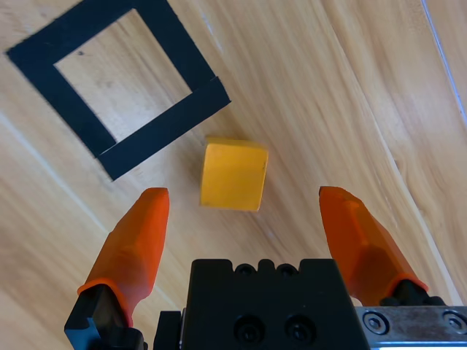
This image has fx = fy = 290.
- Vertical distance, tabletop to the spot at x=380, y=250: 0.126 m
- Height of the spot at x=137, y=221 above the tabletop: 0.102 m
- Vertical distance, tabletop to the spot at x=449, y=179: 0.000 m
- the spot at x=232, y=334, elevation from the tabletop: 0.158 m
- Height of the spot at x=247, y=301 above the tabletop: 0.150 m
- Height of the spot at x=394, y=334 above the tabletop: 0.155 m
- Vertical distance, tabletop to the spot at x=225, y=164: 0.035 m
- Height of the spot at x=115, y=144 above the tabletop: 0.000 m
